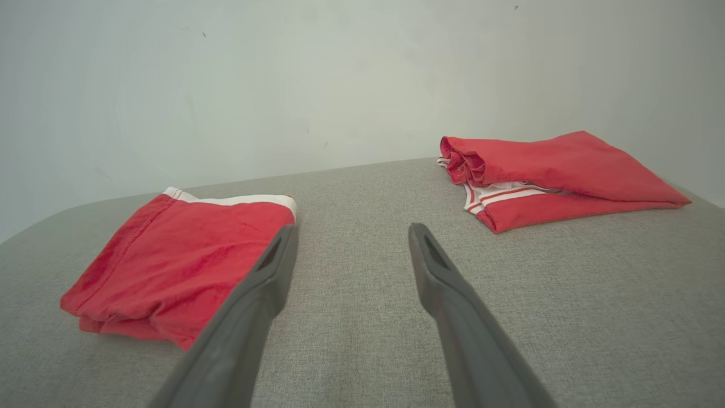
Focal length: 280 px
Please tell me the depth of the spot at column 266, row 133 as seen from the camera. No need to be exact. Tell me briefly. The camera is 62cm from the spot at column 266, row 133.
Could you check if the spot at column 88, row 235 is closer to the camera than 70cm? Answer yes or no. Yes
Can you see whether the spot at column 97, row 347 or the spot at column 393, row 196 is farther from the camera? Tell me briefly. The spot at column 393, row 196 is farther.
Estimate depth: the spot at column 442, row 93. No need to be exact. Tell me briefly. The camera is 56cm from the spot at column 442, row 93.
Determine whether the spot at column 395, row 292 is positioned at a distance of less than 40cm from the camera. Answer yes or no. Yes
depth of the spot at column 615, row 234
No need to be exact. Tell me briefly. Roughly 24cm from the viewpoint.
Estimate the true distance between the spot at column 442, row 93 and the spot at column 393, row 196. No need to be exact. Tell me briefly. About 34cm, straight-line.
